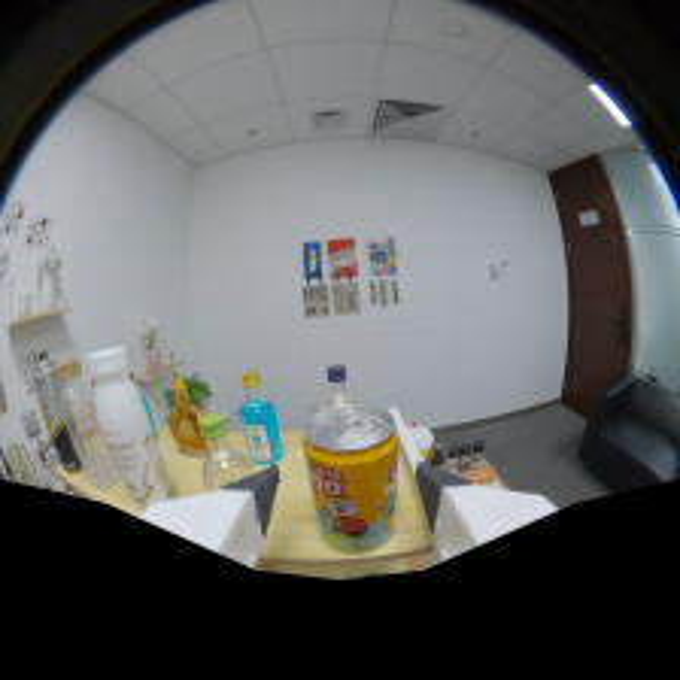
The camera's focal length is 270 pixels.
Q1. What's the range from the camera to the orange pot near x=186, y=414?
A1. approximately 25.6 cm

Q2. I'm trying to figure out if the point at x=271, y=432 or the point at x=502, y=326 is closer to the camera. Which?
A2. the point at x=271, y=432

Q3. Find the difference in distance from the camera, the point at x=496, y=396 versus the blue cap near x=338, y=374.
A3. approximately 184.2 cm

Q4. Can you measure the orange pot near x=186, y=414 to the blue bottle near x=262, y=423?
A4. approximately 9.7 cm

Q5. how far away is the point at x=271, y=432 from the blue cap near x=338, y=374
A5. approximately 9.1 cm

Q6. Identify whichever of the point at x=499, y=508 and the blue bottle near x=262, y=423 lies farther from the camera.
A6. the blue bottle near x=262, y=423

